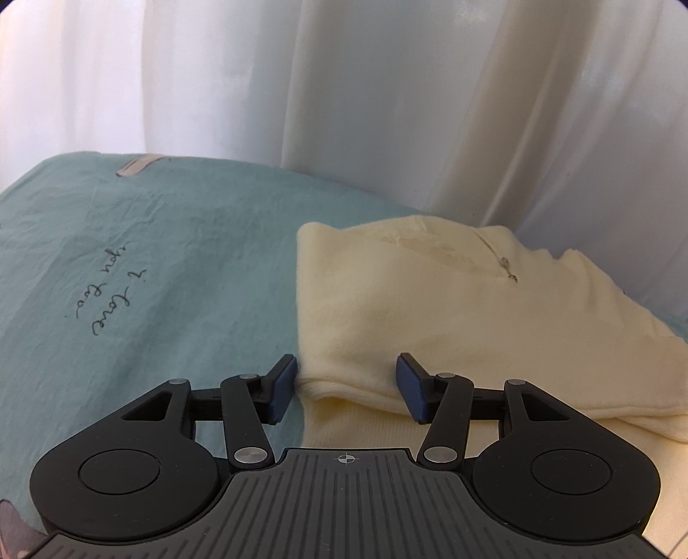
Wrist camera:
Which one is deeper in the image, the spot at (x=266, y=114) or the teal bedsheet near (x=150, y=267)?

the spot at (x=266, y=114)

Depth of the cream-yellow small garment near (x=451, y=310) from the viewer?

roughly 0.202 m

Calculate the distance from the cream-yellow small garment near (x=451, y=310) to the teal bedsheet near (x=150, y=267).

roughly 0.208 m

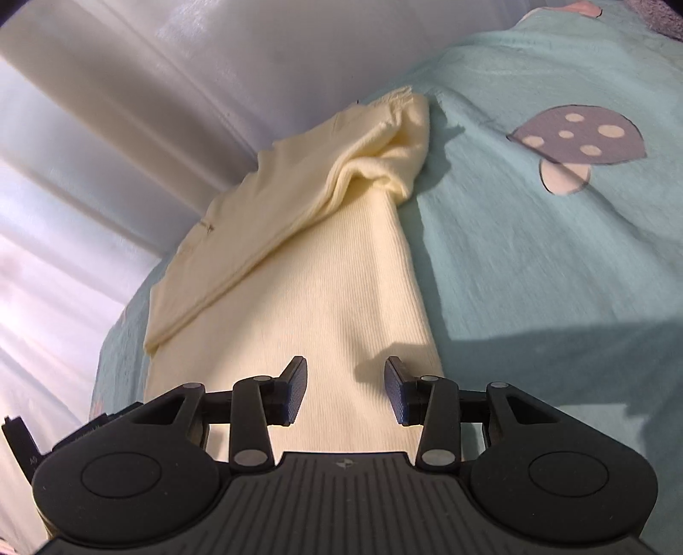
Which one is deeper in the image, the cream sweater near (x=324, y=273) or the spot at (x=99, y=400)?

the spot at (x=99, y=400)

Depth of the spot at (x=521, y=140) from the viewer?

roughly 0.176 m

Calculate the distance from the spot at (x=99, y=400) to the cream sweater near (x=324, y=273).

roughly 0.713 m

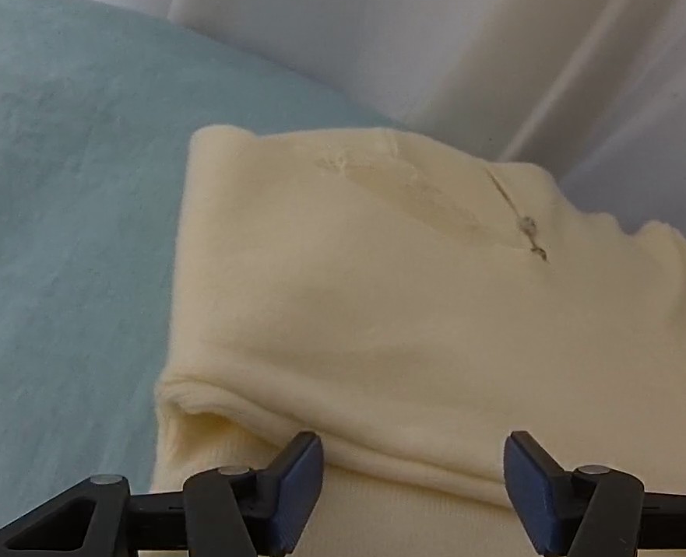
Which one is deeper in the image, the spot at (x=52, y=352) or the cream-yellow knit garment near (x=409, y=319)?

the cream-yellow knit garment near (x=409, y=319)

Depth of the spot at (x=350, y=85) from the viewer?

roughly 0.371 m

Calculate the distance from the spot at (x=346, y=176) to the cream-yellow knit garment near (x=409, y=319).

roughly 0.077 m

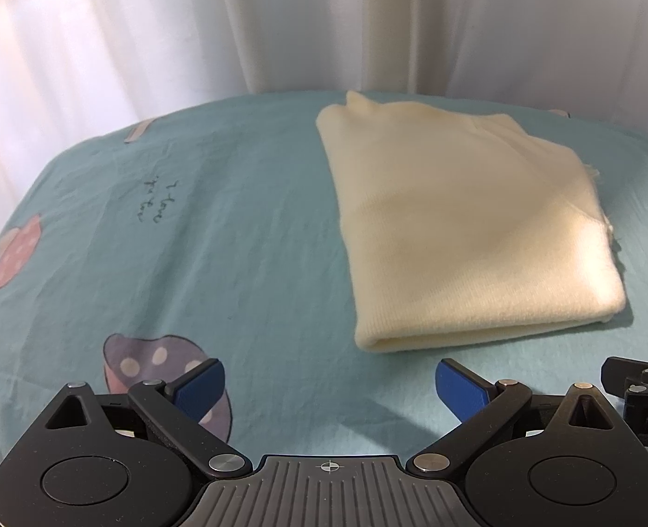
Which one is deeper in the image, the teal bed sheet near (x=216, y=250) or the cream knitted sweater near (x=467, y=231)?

the teal bed sheet

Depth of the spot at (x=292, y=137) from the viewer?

roughly 0.381 m

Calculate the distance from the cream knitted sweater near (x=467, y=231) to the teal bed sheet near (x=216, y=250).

roughly 0.203 m

